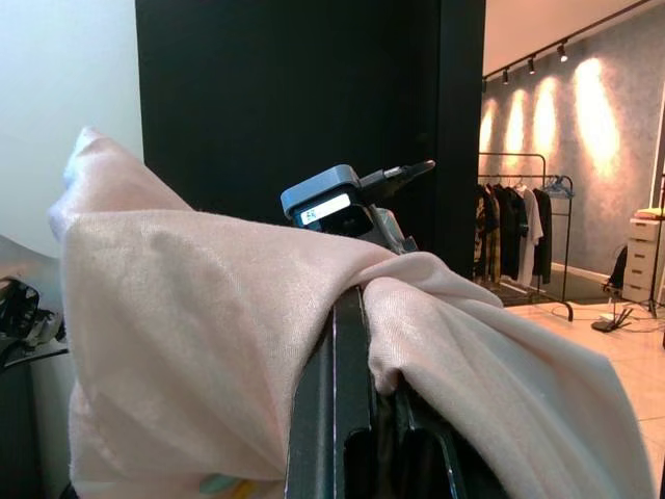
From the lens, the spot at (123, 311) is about 10 centimeters away.
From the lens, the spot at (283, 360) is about 8 centimeters away.
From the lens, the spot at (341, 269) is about 9 centimeters away.
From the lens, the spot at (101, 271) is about 10 centimeters away.
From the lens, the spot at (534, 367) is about 11 centimeters away.
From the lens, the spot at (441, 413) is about 6 centimeters away.
